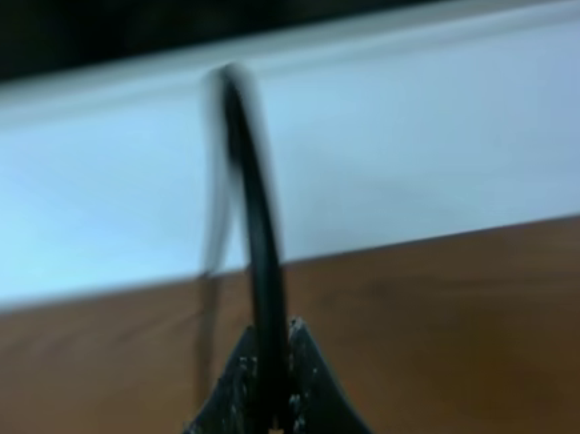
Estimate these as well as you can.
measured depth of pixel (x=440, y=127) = 59 cm
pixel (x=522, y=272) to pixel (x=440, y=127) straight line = 29 cm
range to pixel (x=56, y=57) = 50 cm
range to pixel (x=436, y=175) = 65 cm
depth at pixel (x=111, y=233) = 66 cm
